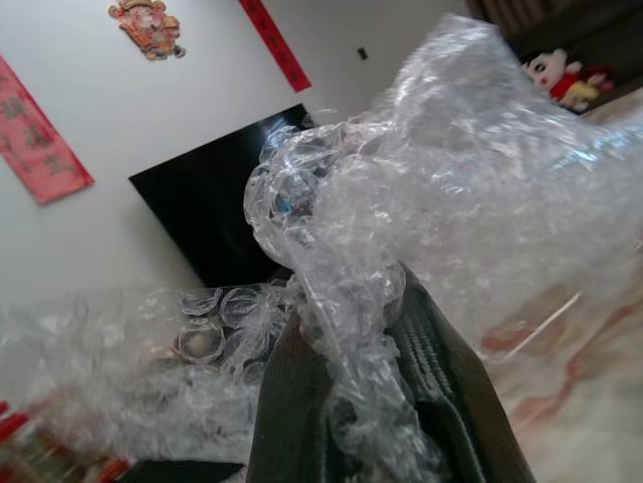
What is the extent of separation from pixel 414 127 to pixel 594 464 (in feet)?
0.796

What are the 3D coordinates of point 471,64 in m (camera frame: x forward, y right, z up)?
(0.119, 0.044, 0.052)

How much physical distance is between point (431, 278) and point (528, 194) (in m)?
0.036

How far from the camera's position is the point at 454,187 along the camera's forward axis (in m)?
0.106

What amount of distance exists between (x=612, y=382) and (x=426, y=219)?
259 millimetres

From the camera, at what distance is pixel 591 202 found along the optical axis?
4.53 inches

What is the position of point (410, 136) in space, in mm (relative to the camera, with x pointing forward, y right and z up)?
(108, 24, 28)

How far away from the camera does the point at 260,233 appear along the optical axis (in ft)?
0.308

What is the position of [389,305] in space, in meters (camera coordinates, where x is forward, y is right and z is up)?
(0.070, 0.012, -0.011)

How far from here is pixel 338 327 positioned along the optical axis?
66mm

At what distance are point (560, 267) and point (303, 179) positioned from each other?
0.272ft

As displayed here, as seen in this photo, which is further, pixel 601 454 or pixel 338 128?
pixel 601 454

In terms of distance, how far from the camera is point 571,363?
0.988ft

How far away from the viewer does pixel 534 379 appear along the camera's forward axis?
0.308 meters

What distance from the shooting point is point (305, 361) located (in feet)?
0.209

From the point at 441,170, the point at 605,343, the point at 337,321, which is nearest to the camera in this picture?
the point at 337,321

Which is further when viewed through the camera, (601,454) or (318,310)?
(601,454)

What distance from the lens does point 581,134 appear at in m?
0.120

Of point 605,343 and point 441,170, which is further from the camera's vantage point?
point 605,343

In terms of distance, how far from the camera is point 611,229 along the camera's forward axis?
11.7cm

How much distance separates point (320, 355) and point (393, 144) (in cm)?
6.3

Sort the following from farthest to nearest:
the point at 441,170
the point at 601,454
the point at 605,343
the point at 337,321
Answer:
1. the point at 605,343
2. the point at 601,454
3. the point at 441,170
4. the point at 337,321

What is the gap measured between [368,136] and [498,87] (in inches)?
1.87
